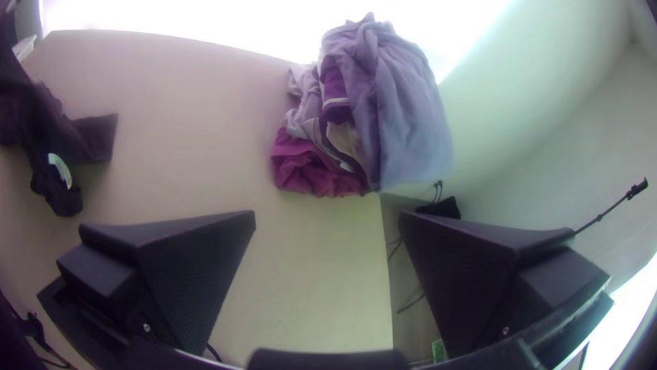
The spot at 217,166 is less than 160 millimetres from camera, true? No.
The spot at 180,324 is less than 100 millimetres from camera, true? Yes.
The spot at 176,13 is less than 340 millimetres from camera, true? No.
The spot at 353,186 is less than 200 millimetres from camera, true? No.
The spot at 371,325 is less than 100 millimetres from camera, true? No.
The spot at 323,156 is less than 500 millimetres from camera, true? Yes.
